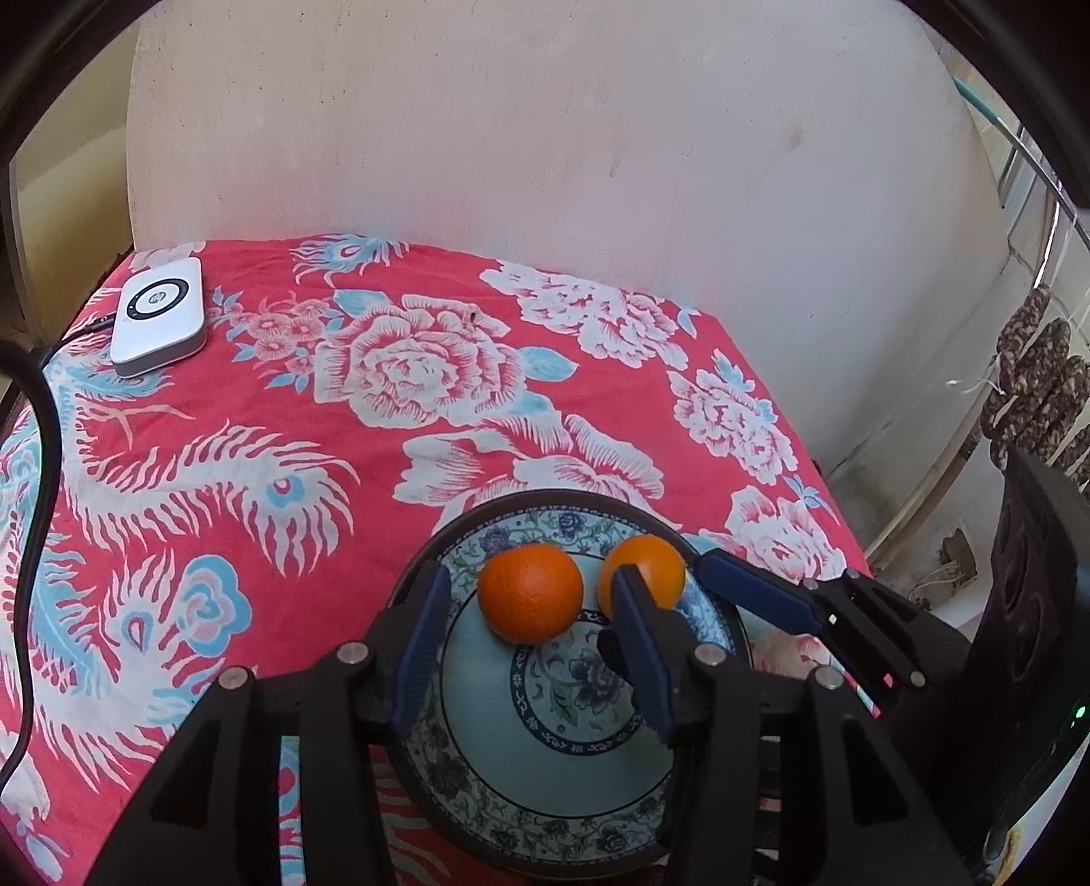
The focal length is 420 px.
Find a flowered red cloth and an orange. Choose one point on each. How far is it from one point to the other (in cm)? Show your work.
Flowered red cloth: at (251, 493), depth ~ 13.6 cm
Orange: at (531, 585), depth ~ 12.5 cm
Offset in the image plane ~ 11.1 cm
Depth offset = 13.6 - 12.5 = 1.1 cm
Total distance = sqrt(offset in the image plane**2 + depth offset**2) = sqrt(11.1**2 + 1.1**2) = 11.2 cm
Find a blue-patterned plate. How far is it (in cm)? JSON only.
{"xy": [528, 755], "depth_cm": 11.4}
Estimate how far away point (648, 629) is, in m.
0.087
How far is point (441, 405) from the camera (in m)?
0.195
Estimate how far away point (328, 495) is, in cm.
14.9
